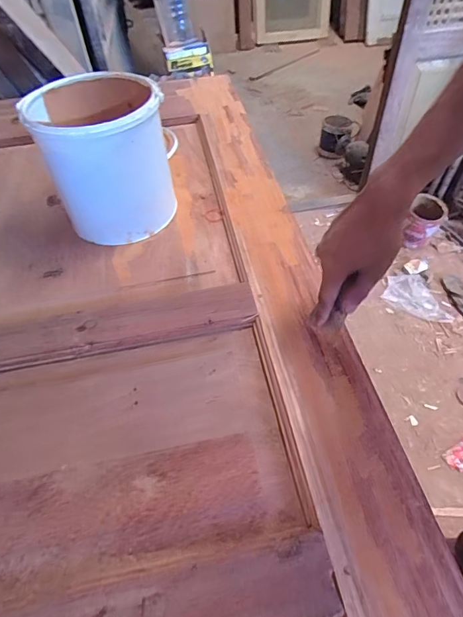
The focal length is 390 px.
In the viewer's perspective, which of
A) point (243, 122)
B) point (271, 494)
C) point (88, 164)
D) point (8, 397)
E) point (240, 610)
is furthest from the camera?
point (243, 122)

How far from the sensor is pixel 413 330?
1554 mm

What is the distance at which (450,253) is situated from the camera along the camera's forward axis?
5.978 ft

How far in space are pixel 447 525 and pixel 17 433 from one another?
47.14 inches

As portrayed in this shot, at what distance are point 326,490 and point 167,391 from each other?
195 mm

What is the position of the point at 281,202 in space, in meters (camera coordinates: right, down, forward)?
(0.084, -0.180, 0.655)

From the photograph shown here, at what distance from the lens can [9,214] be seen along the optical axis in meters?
0.673

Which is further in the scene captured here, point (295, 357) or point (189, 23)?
point (189, 23)

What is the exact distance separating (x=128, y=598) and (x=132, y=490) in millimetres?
83

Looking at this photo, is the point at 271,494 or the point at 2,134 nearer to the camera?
the point at 271,494

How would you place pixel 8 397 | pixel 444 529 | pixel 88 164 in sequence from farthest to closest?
pixel 444 529
pixel 88 164
pixel 8 397

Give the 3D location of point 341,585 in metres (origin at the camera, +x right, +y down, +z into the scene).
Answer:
(0.090, 0.226, 0.332)

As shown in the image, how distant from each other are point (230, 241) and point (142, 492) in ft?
1.204

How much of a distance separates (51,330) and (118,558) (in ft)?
0.917

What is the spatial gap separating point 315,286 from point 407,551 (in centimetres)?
30.3

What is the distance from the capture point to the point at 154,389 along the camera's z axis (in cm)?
45.8

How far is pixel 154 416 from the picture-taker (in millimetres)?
436

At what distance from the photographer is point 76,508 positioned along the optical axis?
0.385 m

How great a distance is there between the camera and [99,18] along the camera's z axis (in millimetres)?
1510

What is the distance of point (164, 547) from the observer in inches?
14.35

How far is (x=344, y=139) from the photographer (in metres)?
2.258

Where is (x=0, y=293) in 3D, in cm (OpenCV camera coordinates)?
(-32.9, -2.2, 56.4)

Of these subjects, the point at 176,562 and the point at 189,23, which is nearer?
the point at 176,562
